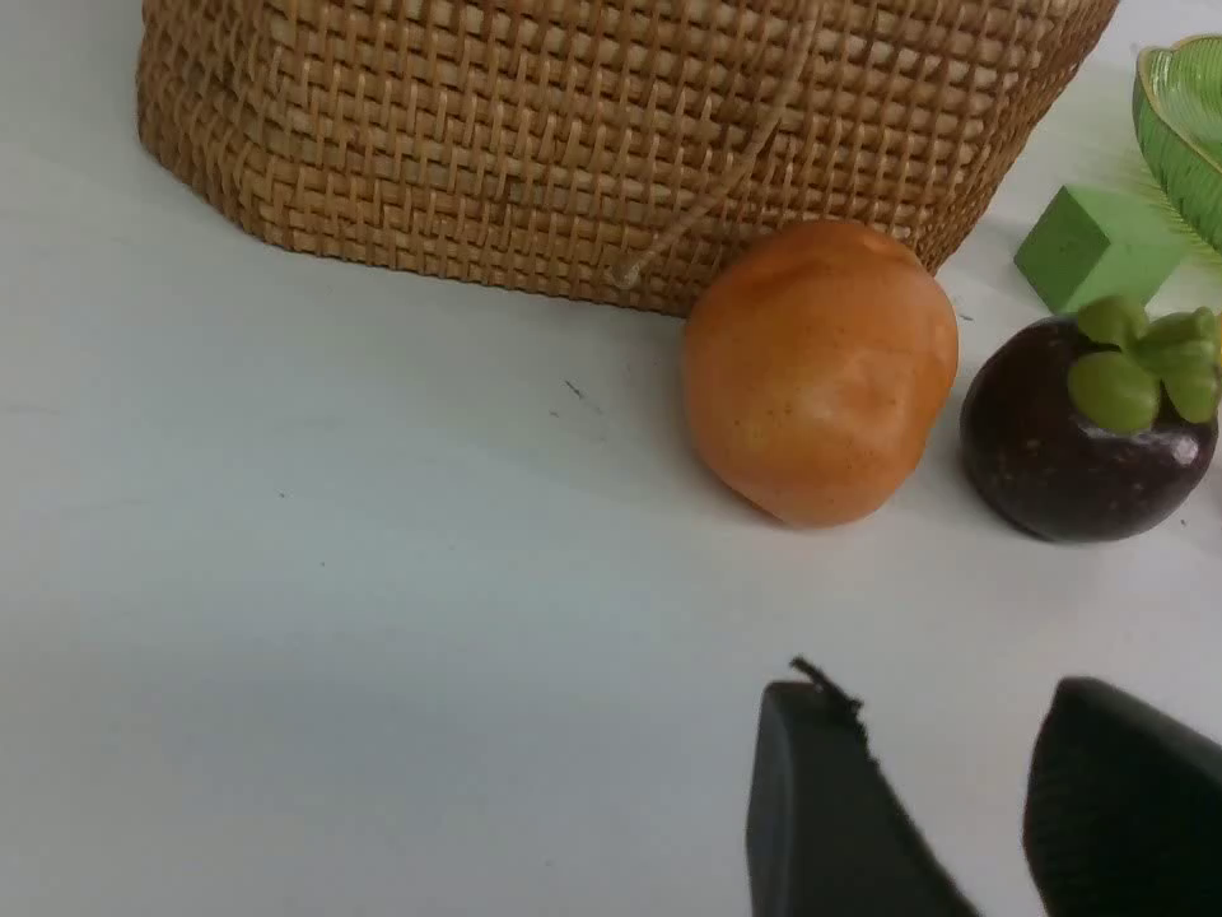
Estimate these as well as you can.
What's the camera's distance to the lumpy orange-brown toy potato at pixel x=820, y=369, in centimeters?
I'd say 26.5 cm.

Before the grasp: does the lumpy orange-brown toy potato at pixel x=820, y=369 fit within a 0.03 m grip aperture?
no

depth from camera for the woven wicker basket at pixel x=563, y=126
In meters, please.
Depth: 0.294 m.

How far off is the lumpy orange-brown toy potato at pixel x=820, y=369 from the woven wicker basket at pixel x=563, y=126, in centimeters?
My estimate is 9.1 cm.

